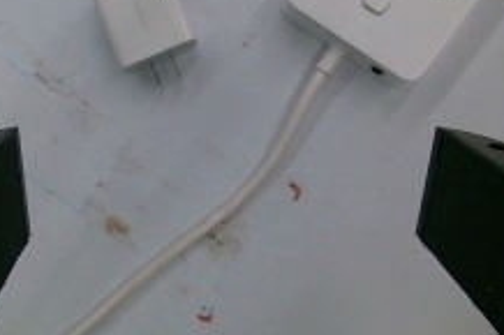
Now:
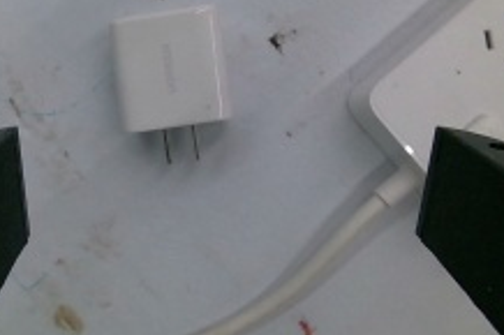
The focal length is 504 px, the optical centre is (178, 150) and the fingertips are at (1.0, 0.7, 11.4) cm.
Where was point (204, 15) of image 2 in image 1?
out of view
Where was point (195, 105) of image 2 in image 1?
[166, 35]
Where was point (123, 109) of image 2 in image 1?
[117, 57]
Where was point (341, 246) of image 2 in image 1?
[301, 114]
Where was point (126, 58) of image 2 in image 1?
[110, 19]
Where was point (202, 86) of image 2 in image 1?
[167, 21]
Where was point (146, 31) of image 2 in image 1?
out of view
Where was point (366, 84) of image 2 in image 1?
out of view
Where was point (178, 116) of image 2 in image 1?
[155, 48]
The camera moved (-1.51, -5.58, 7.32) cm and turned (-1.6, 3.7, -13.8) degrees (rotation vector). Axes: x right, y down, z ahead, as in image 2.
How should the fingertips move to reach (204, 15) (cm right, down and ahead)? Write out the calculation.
Same point in image 1: out of view, so can't triangulate
Depth by eye ≈ 20.5 cm
Right of the camera = (x − centre x) × depth / focal length = (204 − 178) × 20.5 / 504 = 1.1 cm
Down from the camera = (y − centre y) × depth / focal length = (15 − 150) × 20.5 / 504 = -5.5 cm
Offset = (right, down, depth) − fingertips = (1.1, -5.5, 20.5) − (1.0, 0.7, 11.4) = (0.1, -6.2, 9.1) cm
Would the fingertips close on that exact spot? no
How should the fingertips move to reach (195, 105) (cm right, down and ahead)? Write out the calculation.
Same point in image 1: (166, 35)
Lens distortion: small
Without the rotation = (166, 35) rotated by (1.6, -3.7, 13.8) degrees = (163, 17)
Disparity in y = 17 − 105 = -88 px
Pixels from centre = 17 − 150 = -133 px
Depth = (focal length × move down − pixels from centre × move ahead) / disparity = (504 × (-5.58) − (-133) × 7.32) / (-88) = (-2812.32 − (-973.56)) / (-88) = -1838.76 / (-88) = 20.9 cm
Right of the camera = (x − centre x) × depth / focal length = (195 − 178) × 20.9 / 504 = 0.7 cm
Down from the camera = (y − centre y) × depth / focal length = (105 − 150) × 20.9 / 504 = -1.9 cm
Offset = (right, down, depth) − fingertips = (0.7, -1.9, 20.9) − (1.0, 0.7, 11.4) = (-0.3, -2.6, 9.5) cm
Would the fingertips close on that exact spot? no
